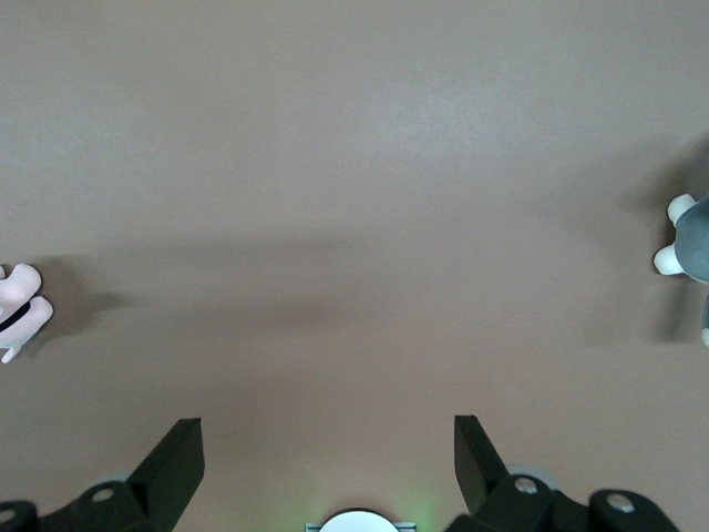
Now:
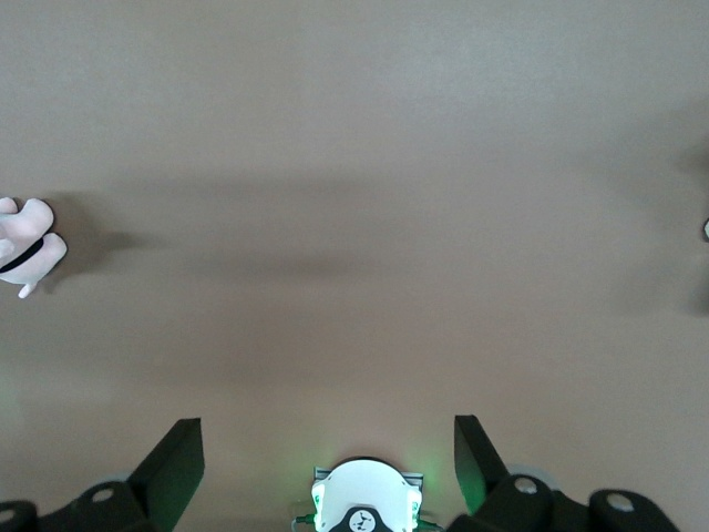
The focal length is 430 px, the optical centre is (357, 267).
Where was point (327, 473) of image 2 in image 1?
[318, 529]
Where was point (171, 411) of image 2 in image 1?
hidden
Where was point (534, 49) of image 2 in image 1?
[484, 111]
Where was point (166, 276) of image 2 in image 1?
[152, 333]
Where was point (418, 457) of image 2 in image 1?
[409, 504]
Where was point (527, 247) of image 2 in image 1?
[496, 287]
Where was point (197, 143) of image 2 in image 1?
[182, 205]
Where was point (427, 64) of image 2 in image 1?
[391, 128]
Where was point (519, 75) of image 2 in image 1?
[473, 134]
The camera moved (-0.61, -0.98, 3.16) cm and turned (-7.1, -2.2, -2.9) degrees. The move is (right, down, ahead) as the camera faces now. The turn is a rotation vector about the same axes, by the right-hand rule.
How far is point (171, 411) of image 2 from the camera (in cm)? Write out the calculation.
In image 1: hidden, so can't triangulate
Estimated depth ≈ 71.7 cm
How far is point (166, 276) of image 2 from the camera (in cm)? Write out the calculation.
In image 1: (152, 333)
Lens distortion: small
Without the rotation = (152, 333) rotated by (7.1, 2.2, 2.9) degrees = (172, 269)
Shift in y = 269 - 276 = -7 px, too small to triangulate
Estimated depth ≈ 63.4 cm
